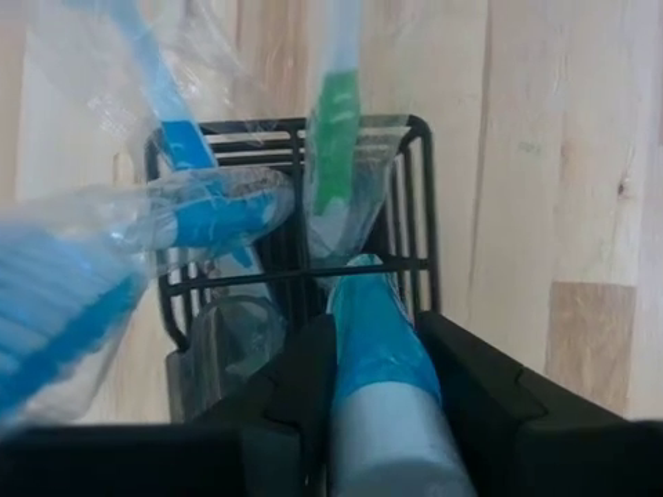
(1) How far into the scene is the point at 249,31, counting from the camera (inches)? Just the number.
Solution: 8.4
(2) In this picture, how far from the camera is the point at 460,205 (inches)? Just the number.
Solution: 8.7
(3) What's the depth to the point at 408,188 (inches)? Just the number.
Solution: 8.4
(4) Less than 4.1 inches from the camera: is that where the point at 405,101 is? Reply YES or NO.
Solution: NO
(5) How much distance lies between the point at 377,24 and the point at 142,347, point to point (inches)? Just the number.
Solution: 7.6
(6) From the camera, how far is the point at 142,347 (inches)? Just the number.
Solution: 8.4
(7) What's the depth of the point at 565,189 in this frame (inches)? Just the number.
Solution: 8.9
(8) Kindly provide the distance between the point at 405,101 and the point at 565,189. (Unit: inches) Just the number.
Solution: 3.7
